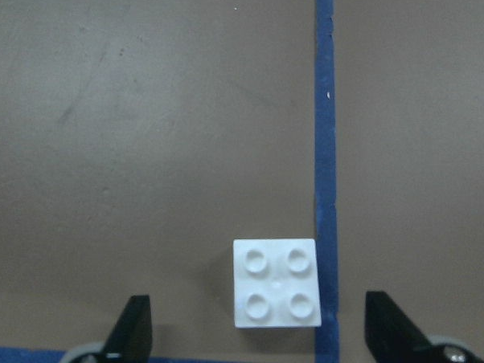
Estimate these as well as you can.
Q1. by how far is the white block above or below the gripper axis in the wrist cam image
1) up: 22 millimetres
2) down: 22 millimetres
A1. 1

Q2. Which way is the white block from the fingertips, left or right, and how far?
A2. Right: 6 millimetres.

